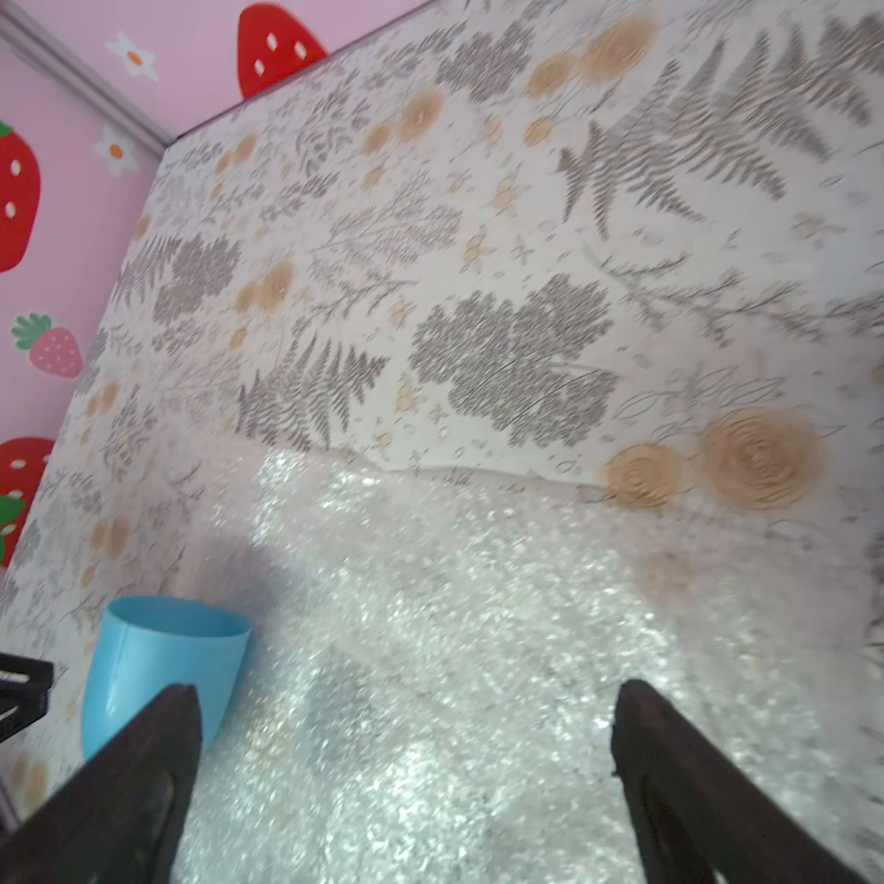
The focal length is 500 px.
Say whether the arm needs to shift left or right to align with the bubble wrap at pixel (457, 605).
Right
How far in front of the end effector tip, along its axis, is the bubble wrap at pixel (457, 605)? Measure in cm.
Approximately 12.3 cm
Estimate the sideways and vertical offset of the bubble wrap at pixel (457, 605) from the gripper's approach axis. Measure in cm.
Right by 2.6 cm / down by 9.4 cm
